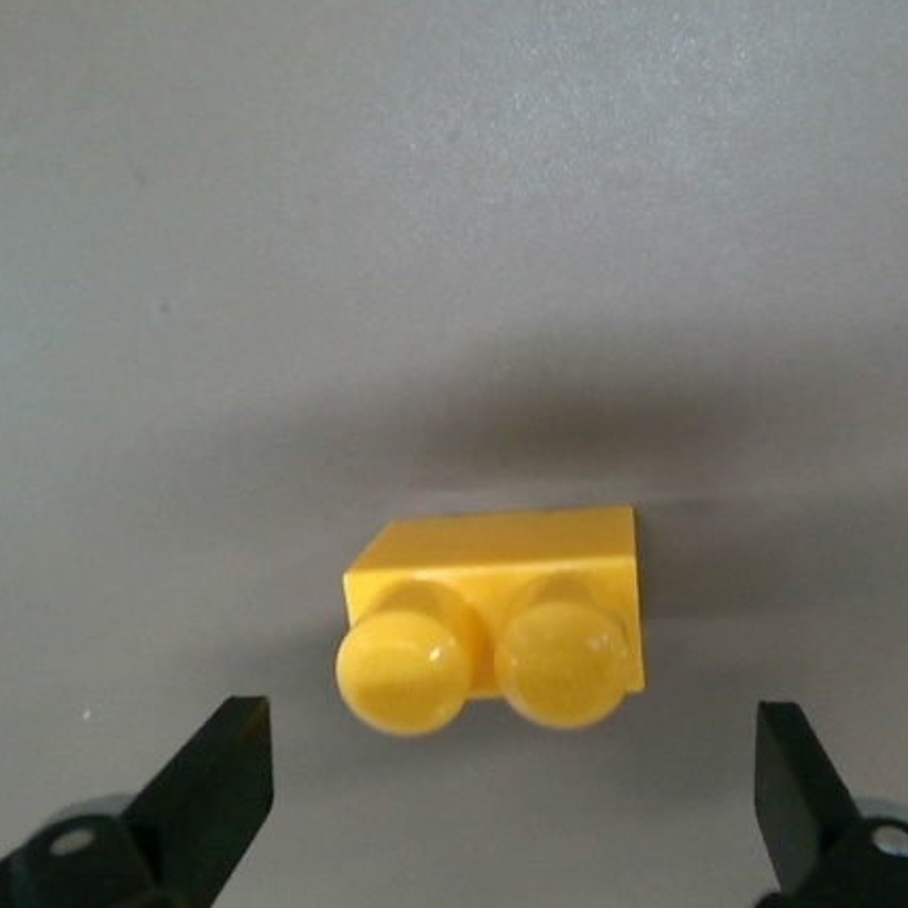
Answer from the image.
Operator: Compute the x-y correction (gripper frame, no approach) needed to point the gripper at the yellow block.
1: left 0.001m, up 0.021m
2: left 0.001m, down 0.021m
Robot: 1
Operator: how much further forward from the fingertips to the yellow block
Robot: 0.008m.
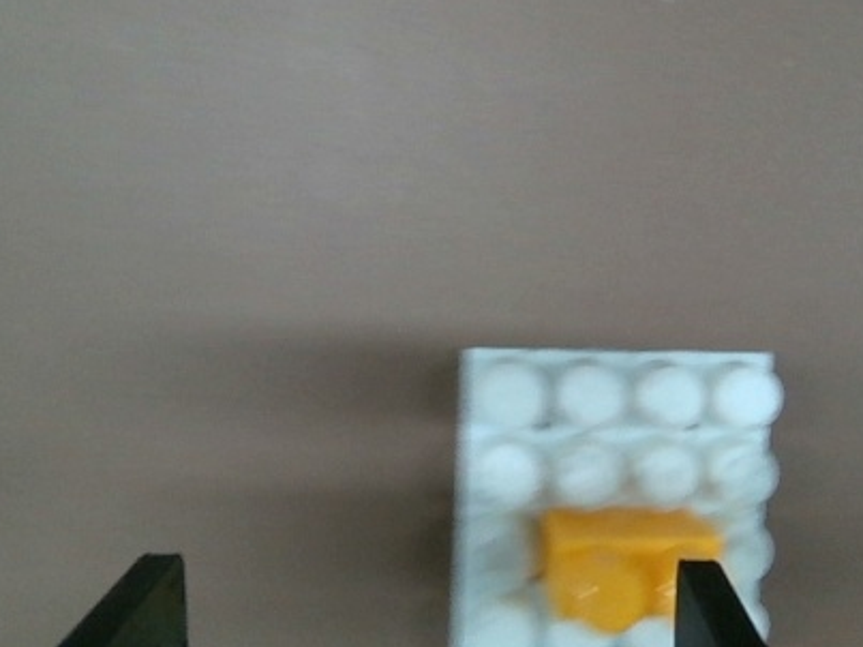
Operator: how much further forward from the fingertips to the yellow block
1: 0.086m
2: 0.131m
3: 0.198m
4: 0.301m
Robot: 2
